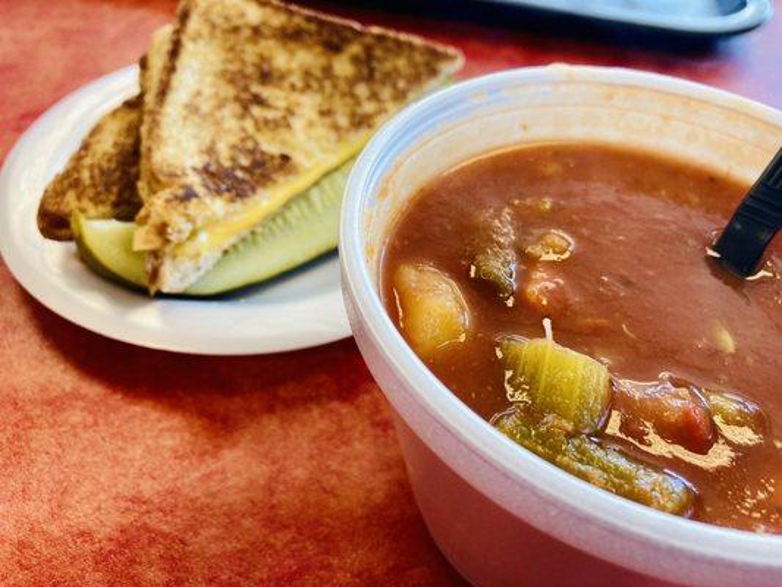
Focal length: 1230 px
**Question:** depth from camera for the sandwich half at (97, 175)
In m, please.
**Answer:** 0.455

